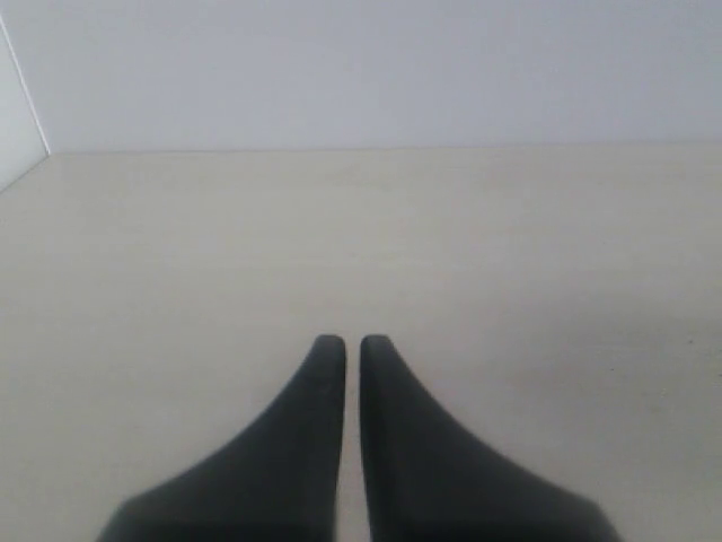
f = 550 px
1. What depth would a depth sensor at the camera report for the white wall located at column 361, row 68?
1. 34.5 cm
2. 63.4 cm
2. 63.4 cm
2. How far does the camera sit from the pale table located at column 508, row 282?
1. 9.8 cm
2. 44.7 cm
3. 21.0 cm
2. 44.7 cm
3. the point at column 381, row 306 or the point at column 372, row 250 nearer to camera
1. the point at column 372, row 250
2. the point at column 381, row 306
2. the point at column 381, row 306
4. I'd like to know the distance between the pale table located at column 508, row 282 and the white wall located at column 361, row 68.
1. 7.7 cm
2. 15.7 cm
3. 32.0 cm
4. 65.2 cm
3. 32.0 cm
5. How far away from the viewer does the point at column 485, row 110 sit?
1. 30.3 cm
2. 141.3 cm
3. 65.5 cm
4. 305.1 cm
3. 65.5 cm
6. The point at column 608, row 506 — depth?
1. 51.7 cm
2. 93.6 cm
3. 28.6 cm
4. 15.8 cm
3. 28.6 cm
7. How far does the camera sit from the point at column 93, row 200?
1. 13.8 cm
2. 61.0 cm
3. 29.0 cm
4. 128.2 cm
2. 61.0 cm
